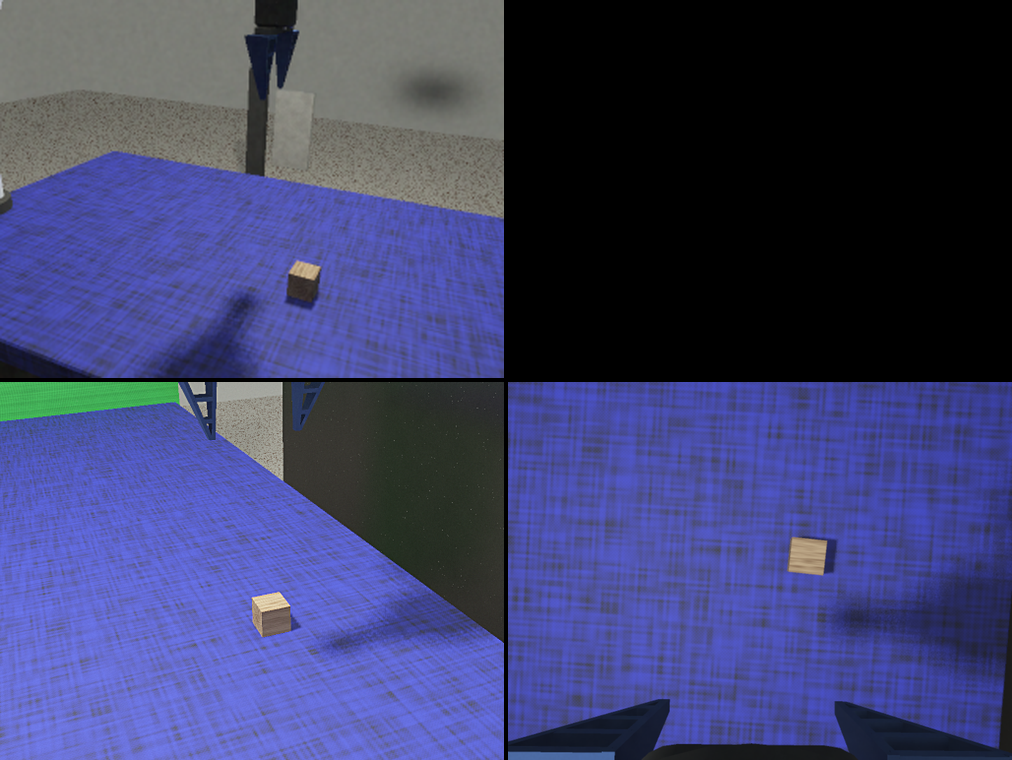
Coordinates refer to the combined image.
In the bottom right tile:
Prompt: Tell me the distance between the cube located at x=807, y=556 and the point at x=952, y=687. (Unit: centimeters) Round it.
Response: 19 centimeters

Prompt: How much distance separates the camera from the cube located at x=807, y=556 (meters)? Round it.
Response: That's 0.34 meters.

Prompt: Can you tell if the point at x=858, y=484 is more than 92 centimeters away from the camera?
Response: No

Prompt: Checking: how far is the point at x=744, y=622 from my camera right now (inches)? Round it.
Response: Its depth is about 15 inches.

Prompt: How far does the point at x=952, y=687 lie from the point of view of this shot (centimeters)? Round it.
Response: It's 37 centimeters away.

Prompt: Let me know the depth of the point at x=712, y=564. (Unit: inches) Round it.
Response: About 15 inches.

